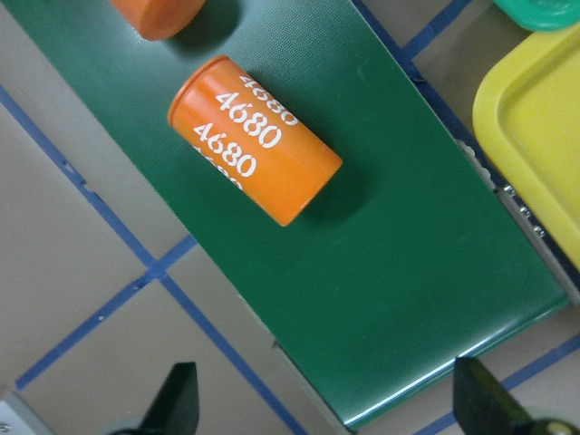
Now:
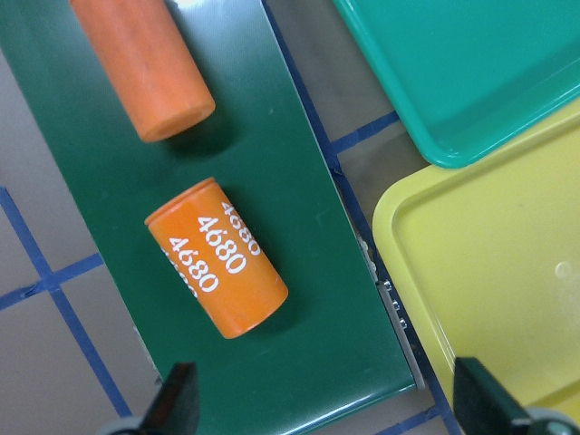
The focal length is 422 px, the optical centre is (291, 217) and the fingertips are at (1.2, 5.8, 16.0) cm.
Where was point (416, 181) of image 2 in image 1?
[519, 58]
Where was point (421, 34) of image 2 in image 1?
out of view
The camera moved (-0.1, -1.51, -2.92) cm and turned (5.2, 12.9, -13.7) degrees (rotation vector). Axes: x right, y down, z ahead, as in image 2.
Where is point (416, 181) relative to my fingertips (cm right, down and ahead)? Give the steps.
Same point in image 1: (519, 58)
Lens distortion: small
Without the rotation = (519, 58) rotated by (-5.2, -12.9, 13.7) degrees = (427, 153)
Disparity in y = 153 - 181 = -28 px
Pixels from centre = 153 - 217 = -64 px
Depth = (focal length * move down - pixels from centre * move ahead) / disparity = (422 * (-1.51) - (-64) * (-2.92)) / (-28) = (-637.22 - 186.88) / (-28) = -824.1 / (-28) = 29.4 cm
Right of the camera = (x - centre x) * depth / focal length = (416 - 291) * 29.4 / 422 = 8.7 cm
Down from the camera = (y - centre y) * depth / focal length = (181 - 217) * 29.4 / 422 = -2.5 cm
From the fingertips = (right, down, depth) - fingertips = (8.7, -2.5, 29.4) - (1.2, 5.8, 16.0) = (7.5, -8.3, 13.4) cm
Between the fingers? no
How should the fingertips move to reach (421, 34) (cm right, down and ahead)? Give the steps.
Same point in image 1: out of view, so can't triangulate
Depth ~ 31.5 cm
Right of the camera = (x - centre x) * depth / focal length = (421 - 291) * 31.5 / 422 = 9.7 cm
Down from the camera = (y - centre y) * depth / focal length = (34 - 217) * 31.5 / 422 = -13.7 cm
From the fingertips = (right, down, depth) - fingertips = (9.7, -13.7, 31.5) - (1.2, 5.8, 16.0) = (8.5, -19.5, 15.5) cm
Between the fingers? no
